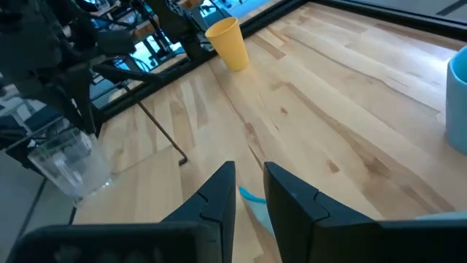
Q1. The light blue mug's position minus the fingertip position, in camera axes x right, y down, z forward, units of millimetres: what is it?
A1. (197, -58, 109)

